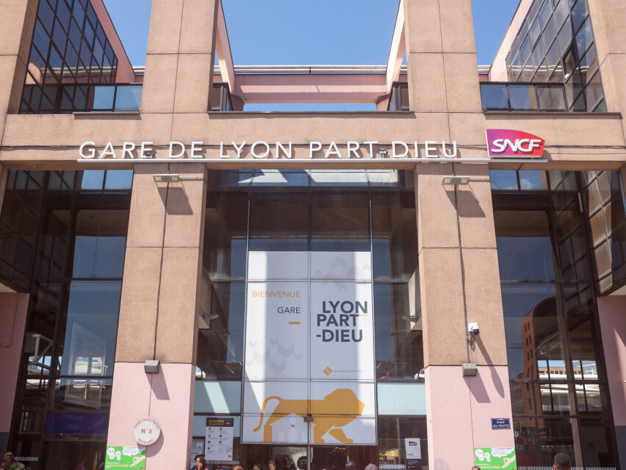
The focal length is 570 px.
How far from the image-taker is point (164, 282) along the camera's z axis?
47.6 ft

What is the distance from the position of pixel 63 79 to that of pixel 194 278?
929 cm

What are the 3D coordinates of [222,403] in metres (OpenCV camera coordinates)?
(-2.57, 4.80, 16.25)

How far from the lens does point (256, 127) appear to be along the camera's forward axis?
52.5 ft

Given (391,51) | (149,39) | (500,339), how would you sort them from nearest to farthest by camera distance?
(500,339) → (149,39) → (391,51)

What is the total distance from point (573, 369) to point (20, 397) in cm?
1634

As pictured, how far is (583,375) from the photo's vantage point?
16810 mm

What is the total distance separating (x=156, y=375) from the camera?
1378 centimetres

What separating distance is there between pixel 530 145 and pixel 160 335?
10945 mm

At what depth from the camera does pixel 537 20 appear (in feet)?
66.9

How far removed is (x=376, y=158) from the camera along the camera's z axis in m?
15.6

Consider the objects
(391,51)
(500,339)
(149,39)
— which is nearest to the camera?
(500,339)

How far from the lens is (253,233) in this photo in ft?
59.2

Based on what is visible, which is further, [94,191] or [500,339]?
[94,191]

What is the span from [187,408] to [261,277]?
4991 mm

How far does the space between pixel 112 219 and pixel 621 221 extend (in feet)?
50.3

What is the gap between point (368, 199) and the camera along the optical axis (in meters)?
18.4

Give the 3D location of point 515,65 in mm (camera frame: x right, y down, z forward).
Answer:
(7818, -6522, 21784)

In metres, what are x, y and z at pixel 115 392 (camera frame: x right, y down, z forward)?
(-4.71, 3.75, 13.68)

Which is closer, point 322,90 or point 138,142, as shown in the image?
point 138,142

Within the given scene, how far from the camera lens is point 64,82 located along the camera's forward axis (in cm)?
1904

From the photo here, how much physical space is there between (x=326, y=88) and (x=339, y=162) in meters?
8.51
